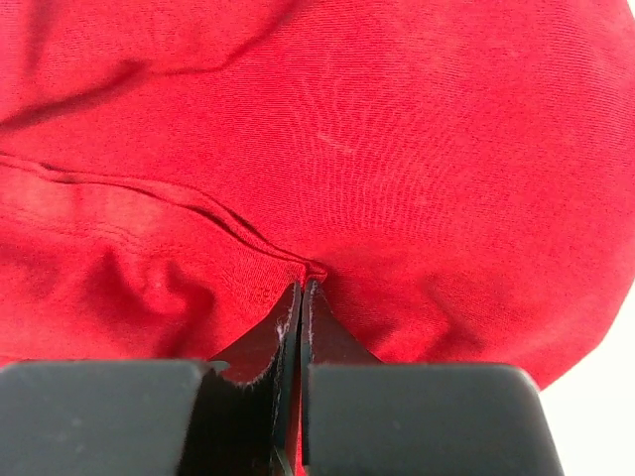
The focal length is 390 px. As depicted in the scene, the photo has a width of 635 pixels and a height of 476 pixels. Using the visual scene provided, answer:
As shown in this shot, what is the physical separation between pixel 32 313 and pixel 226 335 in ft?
0.239

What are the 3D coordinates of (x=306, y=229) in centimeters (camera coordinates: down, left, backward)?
(-0.4, 0.5, -14.0)

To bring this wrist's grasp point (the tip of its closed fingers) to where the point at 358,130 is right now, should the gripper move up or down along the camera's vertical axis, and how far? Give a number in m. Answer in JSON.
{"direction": "up", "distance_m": 0.056}

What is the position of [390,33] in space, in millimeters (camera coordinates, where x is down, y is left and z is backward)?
(-66, -23, -124)

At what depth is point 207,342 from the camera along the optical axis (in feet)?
0.497

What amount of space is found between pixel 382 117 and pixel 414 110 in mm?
10

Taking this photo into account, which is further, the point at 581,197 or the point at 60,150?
the point at 60,150

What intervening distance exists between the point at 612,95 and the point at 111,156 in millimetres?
174

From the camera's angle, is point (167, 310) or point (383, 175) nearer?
point (383, 175)

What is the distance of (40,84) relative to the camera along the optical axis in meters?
0.137

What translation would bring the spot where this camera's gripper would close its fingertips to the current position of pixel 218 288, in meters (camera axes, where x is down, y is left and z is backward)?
(-0.001, 0.034, -0.003)

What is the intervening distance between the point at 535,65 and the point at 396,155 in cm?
5.1

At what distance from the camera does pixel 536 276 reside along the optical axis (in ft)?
0.437

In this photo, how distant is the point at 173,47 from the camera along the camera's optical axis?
13.2 centimetres

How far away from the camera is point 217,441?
0.038 metres

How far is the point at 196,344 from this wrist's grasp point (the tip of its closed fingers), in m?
0.047

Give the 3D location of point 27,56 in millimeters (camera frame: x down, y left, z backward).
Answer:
(-63, 99, -131)

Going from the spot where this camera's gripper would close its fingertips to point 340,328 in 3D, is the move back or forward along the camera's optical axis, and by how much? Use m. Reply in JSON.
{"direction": "back", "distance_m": 0.052}

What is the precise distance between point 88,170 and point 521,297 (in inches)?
6.60

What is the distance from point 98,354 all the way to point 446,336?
0.130m

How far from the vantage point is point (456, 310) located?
0.143 metres

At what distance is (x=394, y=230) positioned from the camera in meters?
0.134

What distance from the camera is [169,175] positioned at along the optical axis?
148mm

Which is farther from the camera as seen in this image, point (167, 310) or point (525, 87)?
point (167, 310)

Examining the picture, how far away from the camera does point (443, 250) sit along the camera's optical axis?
137mm
